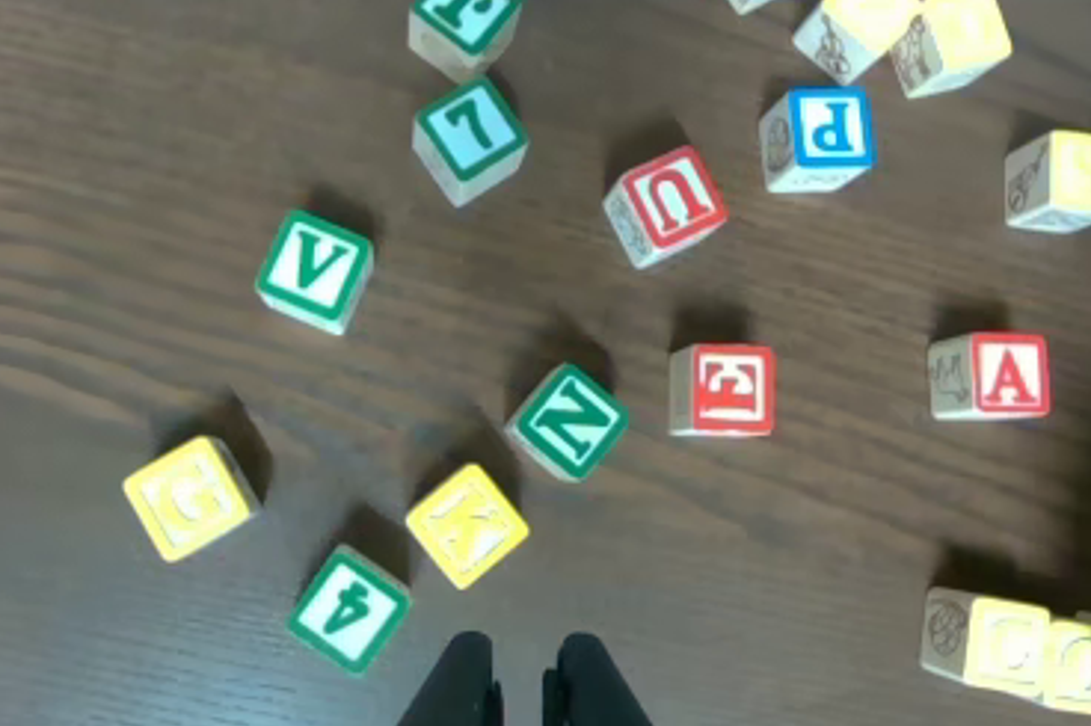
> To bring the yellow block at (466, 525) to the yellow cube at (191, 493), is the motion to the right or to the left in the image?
left
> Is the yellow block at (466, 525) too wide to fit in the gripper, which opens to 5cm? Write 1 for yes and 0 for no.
0
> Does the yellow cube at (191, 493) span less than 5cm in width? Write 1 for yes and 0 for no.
1
